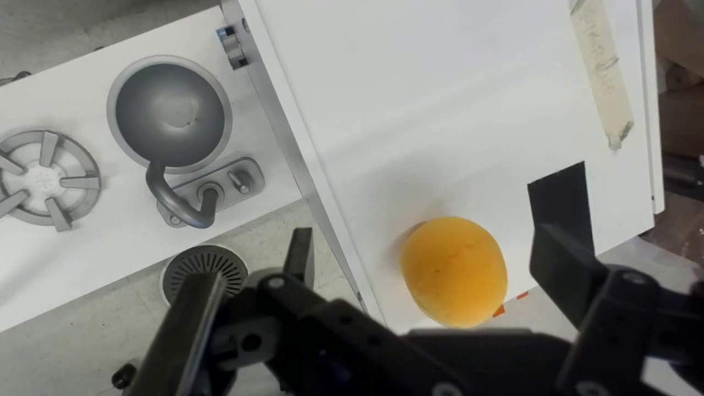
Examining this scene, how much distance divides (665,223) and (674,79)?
48.3cm

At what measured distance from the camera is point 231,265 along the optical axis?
116.8 cm

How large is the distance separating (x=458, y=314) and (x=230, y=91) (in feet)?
1.559

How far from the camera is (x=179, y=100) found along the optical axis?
59.4cm

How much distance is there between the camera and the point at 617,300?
102 mm

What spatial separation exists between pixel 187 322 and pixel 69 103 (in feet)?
1.894

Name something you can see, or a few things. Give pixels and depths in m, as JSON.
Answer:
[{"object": "tape strip", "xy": [601, 71], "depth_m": 0.283}, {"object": "ball", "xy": [454, 272], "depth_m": 0.237}]

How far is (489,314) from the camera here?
25.0 cm

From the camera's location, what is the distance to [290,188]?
64.4 centimetres

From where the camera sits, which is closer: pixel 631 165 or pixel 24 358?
pixel 631 165

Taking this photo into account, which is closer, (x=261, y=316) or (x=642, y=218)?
(x=261, y=316)

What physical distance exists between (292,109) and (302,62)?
0.089 ft

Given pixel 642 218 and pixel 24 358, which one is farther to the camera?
pixel 24 358

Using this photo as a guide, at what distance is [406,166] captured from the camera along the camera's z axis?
0.269 metres

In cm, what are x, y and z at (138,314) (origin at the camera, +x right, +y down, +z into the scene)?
(-59.9, 32.4, 113.1)

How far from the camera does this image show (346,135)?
25.2cm

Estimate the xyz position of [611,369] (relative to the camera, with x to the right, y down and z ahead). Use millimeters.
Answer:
(48, 32, 75)

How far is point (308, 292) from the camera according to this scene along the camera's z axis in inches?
4.42
